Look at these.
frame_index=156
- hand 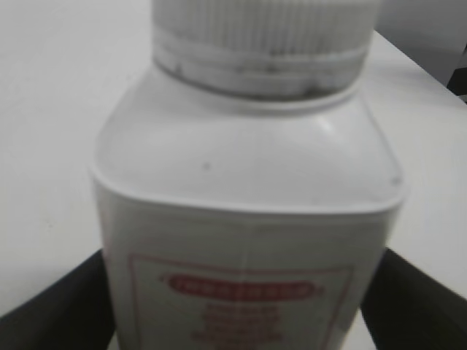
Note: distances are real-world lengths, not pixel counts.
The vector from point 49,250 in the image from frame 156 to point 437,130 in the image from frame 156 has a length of 27.1 cm.
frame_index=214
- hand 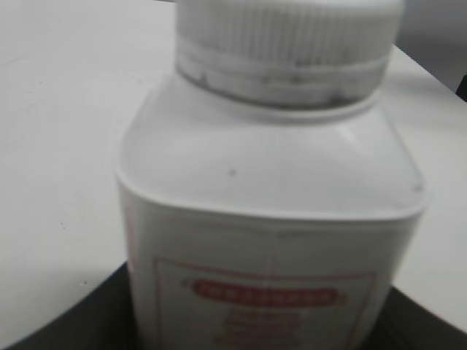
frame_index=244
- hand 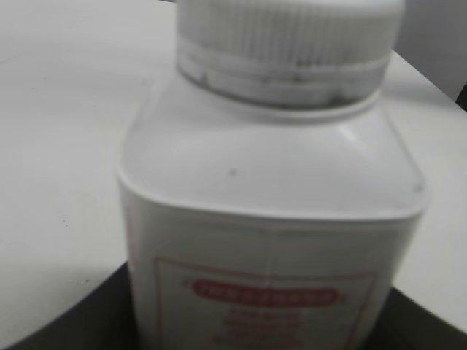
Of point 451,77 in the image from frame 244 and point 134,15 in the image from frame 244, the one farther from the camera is point 451,77 in the image from frame 244.
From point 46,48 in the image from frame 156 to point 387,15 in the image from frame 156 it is 50.3 cm.
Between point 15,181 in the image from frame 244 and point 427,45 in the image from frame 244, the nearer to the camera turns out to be point 15,181 in the image from frame 244.
